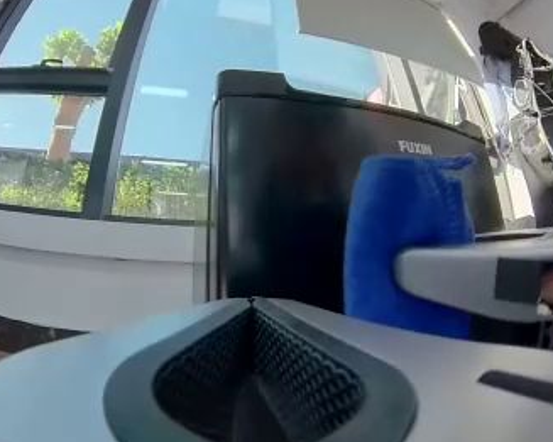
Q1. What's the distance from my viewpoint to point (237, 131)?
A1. Point (237, 131) sits about 20.1 cm away.

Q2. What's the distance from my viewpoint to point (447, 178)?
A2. Point (447, 178) sits about 13.6 cm away.

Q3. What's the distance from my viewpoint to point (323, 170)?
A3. Point (323, 170) sits about 21.8 cm away.

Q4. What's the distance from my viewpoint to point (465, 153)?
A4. Point (465, 153) sits about 29.9 cm away.

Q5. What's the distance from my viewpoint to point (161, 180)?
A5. Point (161, 180) sits about 99.0 cm away.

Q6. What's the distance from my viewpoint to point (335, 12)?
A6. Point (335, 12) sits about 132.4 cm away.

